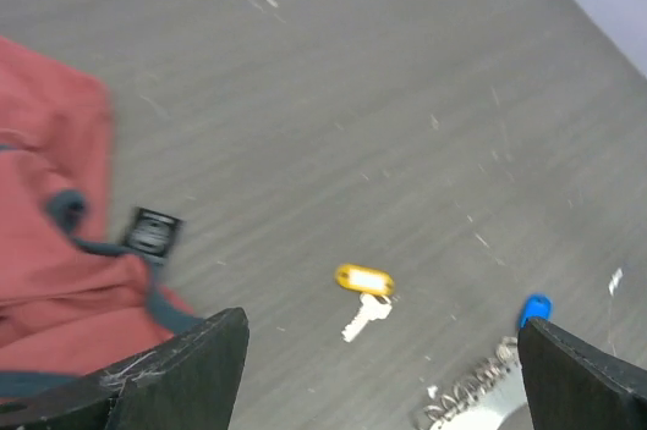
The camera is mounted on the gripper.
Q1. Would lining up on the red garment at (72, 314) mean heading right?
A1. no

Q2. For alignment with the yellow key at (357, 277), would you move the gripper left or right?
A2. left

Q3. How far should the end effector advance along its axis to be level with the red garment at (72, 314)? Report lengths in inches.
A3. 3.4

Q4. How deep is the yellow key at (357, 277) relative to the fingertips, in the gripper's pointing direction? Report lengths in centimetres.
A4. 16.5

